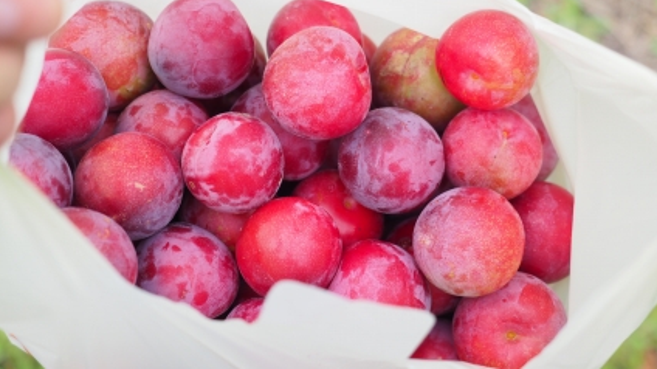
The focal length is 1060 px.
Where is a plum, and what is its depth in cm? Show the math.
Position in the image: (318, 84)
Edge pixels: (316, 27), (319, 138)
Span in the image = √((319 - 316)² + (138 - 27)²) = 111 px
Actual span ≈ 4.5 cm
Distance from the camera = focal length × actual span / span in the image = 1060 × 4.5 / 111 = 43.0 cm
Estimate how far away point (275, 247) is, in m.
0.420
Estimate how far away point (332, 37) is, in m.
0.431
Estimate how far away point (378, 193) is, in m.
0.438
